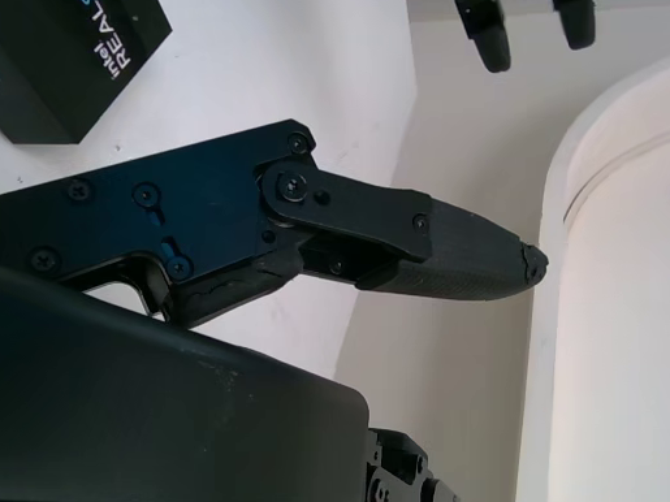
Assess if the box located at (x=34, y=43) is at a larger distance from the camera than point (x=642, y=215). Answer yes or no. No.
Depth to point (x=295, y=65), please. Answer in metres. 0.485 metres.
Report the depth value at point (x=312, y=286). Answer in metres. 0.575 metres.
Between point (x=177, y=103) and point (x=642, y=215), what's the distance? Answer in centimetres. 82.6 centimetres.
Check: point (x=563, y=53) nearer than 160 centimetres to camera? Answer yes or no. Yes.
